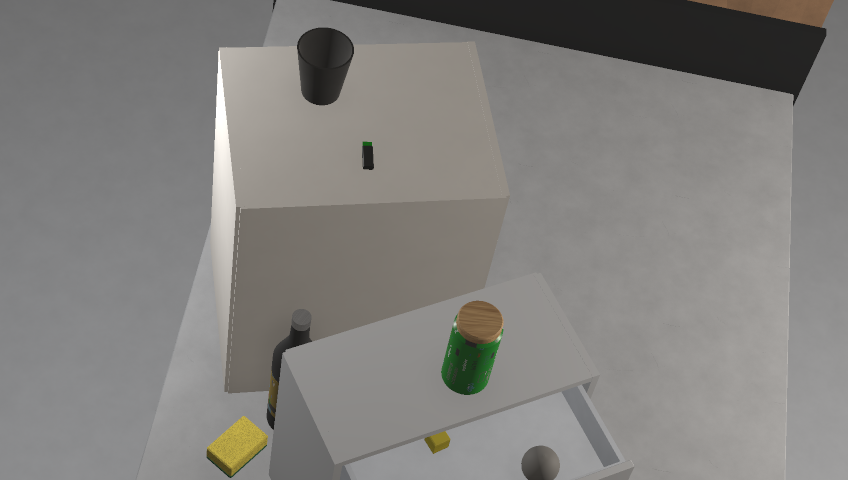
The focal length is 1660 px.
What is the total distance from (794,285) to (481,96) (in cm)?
193.1

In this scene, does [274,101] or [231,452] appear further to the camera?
[231,452]

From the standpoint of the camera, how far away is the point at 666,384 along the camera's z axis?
292.4cm

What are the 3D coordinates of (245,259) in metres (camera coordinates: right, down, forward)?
(-0.268, 0.029, 2.492)

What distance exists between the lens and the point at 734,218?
3171 mm

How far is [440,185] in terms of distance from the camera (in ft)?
8.08

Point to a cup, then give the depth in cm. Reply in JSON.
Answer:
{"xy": [323, 64], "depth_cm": 254.1}

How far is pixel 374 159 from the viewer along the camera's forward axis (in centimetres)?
247.7

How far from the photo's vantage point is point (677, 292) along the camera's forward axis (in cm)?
304.8

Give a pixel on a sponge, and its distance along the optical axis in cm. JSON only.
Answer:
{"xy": [237, 446], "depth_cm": 270.3}

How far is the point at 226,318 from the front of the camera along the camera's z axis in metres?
2.67

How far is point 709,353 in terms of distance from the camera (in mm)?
2976

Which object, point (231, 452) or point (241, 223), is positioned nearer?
point (241, 223)

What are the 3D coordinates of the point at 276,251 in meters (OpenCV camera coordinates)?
(-0.221, 0.017, 2.488)

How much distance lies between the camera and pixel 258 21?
4.58m

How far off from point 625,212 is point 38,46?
1.96m

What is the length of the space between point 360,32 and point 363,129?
2.830 feet

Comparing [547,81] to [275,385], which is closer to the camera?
[275,385]

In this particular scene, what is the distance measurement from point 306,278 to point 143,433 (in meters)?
1.35
